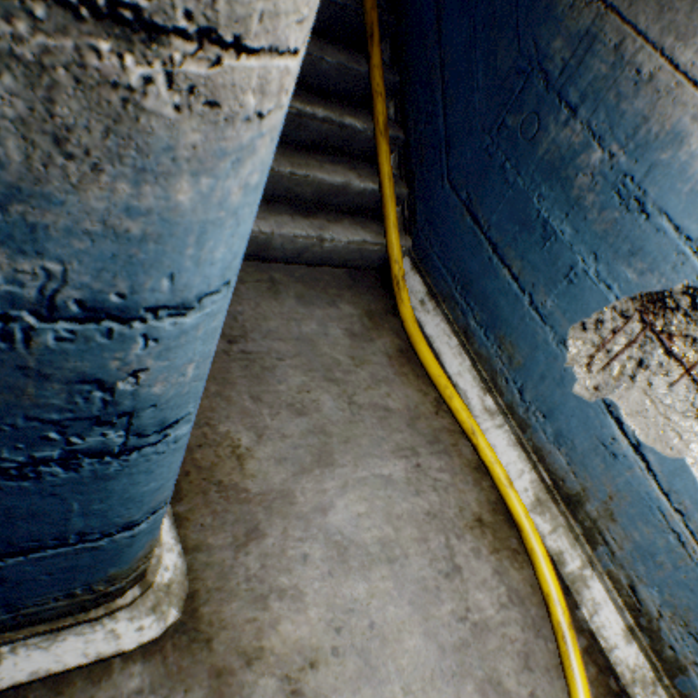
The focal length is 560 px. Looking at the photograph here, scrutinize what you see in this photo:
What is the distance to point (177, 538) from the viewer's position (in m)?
1.80

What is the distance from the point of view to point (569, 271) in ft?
7.85

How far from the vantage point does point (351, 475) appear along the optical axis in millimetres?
2286

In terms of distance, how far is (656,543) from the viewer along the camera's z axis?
2002 millimetres

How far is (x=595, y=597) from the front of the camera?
2177mm

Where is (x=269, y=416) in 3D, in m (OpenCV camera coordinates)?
(-0.32, 0.29, 2.35)

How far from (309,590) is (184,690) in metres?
0.50

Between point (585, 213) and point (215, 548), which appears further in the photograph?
point (585, 213)

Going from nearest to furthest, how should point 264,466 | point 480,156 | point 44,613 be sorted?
point 44,613 < point 264,466 < point 480,156

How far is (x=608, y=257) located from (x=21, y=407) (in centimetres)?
211

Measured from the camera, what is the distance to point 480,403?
9.12ft

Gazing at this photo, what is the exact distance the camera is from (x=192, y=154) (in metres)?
0.63

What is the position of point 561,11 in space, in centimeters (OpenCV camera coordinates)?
(89, -137, 246)

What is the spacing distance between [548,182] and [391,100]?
1322mm

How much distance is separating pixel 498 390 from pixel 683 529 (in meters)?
1.08

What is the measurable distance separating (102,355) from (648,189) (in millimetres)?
2043

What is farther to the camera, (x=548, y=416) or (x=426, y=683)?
(x=548, y=416)

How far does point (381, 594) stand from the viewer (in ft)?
6.42

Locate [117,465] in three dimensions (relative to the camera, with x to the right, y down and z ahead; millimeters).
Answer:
(-399, 210, 1003)

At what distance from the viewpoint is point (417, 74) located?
3284 mm

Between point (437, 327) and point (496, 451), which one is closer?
point (496, 451)

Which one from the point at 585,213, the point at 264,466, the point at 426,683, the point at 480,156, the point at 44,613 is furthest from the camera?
the point at 480,156

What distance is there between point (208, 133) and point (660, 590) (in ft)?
7.39
